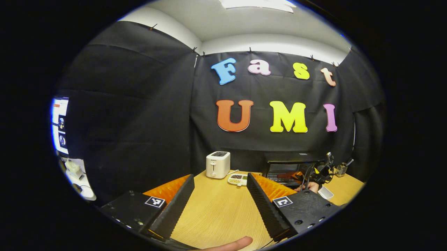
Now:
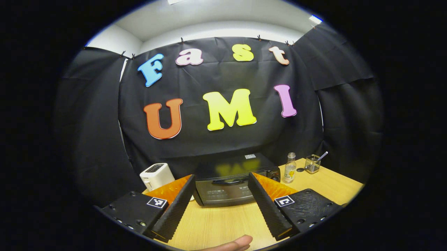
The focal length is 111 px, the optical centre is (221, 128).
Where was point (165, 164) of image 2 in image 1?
[228, 153]
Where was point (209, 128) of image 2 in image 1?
[271, 129]
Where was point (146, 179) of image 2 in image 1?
[213, 161]
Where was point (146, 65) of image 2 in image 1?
[219, 65]
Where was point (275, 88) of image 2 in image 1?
[324, 105]
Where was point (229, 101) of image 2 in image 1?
[289, 111]
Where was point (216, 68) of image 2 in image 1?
[281, 81]
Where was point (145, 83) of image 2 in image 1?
[219, 81]
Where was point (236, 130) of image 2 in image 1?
[291, 135]
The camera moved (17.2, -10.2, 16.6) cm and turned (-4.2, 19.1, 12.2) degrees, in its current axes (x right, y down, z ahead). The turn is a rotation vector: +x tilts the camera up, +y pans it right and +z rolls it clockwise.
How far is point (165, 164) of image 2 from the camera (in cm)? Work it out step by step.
In image 1: (228, 153)
Lens distortion: too large to triangulate
Depth ≈ 59.9 cm
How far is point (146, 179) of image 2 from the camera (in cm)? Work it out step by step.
In image 1: (213, 161)
Lens distortion: too large to triangulate
Depth ≈ 41.4 cm
